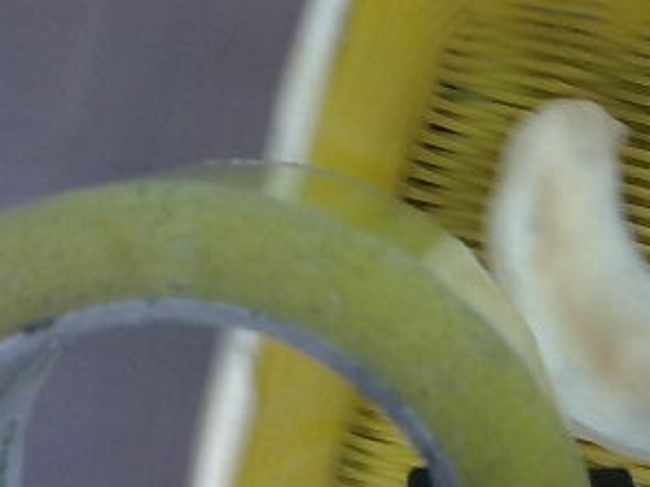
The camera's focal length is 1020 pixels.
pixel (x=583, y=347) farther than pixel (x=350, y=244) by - 0.142 m
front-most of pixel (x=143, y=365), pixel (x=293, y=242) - pixel (x=293, y=242)
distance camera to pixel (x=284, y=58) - 0.308 m
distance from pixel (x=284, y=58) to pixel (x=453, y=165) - 0.061 m
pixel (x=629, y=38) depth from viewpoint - 0.294 m
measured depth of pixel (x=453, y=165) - 0.304 m
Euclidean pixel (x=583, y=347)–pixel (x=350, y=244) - 0.159 m
